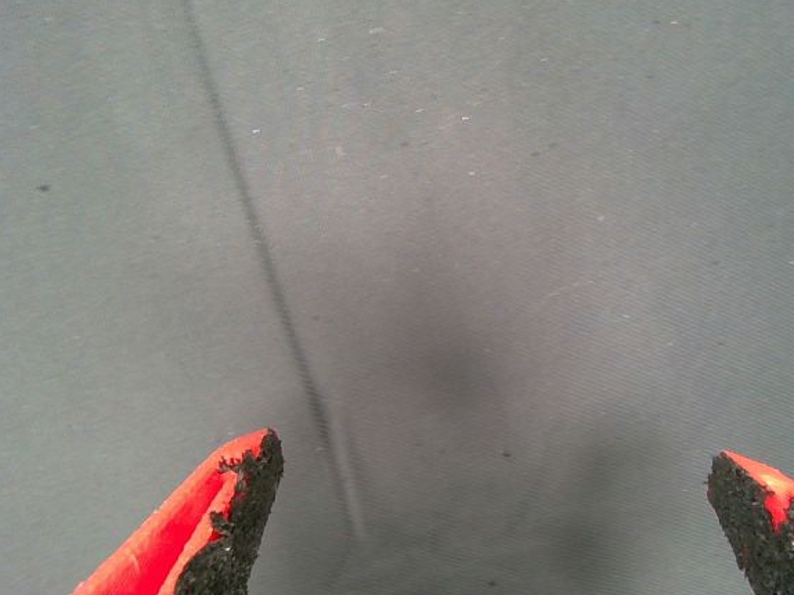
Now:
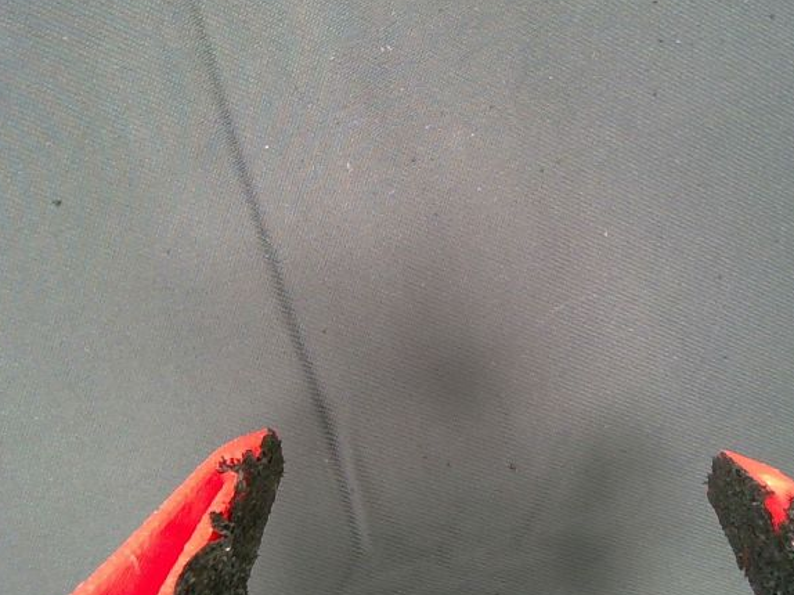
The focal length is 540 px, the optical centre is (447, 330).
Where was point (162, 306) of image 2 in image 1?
[151, 293]
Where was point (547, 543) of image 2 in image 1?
[541, 530]
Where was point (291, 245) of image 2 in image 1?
[281, 231]
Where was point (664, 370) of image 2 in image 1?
[659, 356]
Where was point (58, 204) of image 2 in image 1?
[45, 189]
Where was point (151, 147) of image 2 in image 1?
[138, 131]
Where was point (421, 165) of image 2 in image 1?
[412, 149]
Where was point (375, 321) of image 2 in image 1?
[367, 308]
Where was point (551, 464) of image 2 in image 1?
[545, 451]
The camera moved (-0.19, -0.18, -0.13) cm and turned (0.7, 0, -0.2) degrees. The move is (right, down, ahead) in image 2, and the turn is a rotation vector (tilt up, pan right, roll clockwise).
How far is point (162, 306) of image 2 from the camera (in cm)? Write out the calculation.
Match in image 1: (151, 293)
Lens distortion: small
With the camera's turn undone = (151, 293) rotated by (-0.7, 0, 0.2) degrees = (151, 299)
Shift in x = 151 - 162 = -11 px
Pixels from centre = 151 - 447 = -296 px
Depth = (focal length * move right - pixels from centre * move ahead) / shift = (540 * (-0.19) - (-296) * (-0.13)) / (-11) = (-102.6 - 38.48) / (-11) = -141.08 / (-11) = 12.8 cm
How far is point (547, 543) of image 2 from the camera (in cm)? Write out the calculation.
Match in image 1: (541, 530)
Lens distortion: small
With the camera's turn undone = (541, 530) rotated by (-0.7, 0, 0.2) degrees = (541, 538)
Shift in x = 541 - 547 = -6 px, too small to triangulate
Estimated depth ~ 15.7 cm
